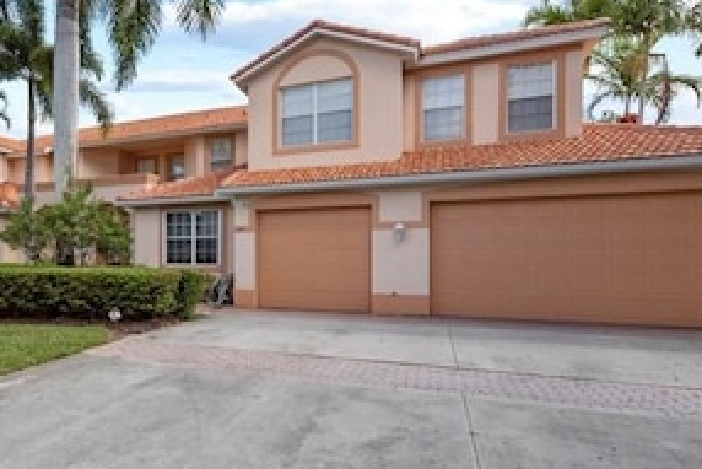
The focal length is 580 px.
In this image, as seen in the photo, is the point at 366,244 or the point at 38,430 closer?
the point at 38,430

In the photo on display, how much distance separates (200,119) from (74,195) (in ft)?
30.2

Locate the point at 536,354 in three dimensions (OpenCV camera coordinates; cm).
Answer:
(233, 169, 898)

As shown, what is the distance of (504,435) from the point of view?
5.39m

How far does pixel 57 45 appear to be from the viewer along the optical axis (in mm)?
11763

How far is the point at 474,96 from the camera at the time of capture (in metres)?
14.0

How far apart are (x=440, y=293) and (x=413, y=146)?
347cm

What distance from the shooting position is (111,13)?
12.4 metres

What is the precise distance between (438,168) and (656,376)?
5.63 m

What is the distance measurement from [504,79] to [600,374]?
7756 millimetres

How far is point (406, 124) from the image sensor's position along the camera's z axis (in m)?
14.1

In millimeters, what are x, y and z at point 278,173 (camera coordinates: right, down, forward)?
(-1856, -1428, 13763)

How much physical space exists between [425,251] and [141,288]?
585 centimetres

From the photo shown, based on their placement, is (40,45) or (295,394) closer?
(295,394)

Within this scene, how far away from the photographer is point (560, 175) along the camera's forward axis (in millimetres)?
12116

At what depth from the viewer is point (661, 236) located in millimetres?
12104

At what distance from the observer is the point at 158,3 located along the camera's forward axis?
12855 mm

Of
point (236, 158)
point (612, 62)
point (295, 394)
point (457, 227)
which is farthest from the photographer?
point (612, 62)

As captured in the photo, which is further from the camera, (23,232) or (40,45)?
(40,45)

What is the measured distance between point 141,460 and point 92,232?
8393 mm

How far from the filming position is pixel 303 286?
13.4 metres

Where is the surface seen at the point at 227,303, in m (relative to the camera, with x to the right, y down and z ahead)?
(-3.19, 1.72, 14.15)

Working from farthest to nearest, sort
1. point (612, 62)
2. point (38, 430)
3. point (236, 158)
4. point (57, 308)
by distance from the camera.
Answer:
point (612, 62)
point (236, 158)
point (57, 308)
point (38, 430)
